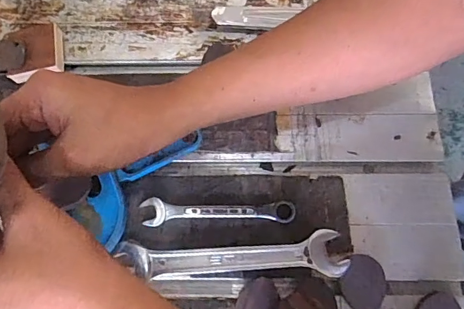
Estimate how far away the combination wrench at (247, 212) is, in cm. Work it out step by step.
Edges: (138, 207), (295, 207)
True size across the line of sight ≈ 13.6 cm
Size in the image = 295 - 138 = 157 px
Focal length ≈ 420 px
Depth = focal length × true size / size in the image = 420 × 13.6 / 157 = 36.4 cm
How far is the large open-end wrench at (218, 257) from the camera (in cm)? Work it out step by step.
Edges: (121, 262), (347, 259)
True size across the line of sight ≈ 18.8 cm
Size in the image = √((347 - 121)² + (262 - 259)²) = 226 px
Depth = focal length × true size / size in the image = 420 × 18.8 / 226 = 34.9 cm
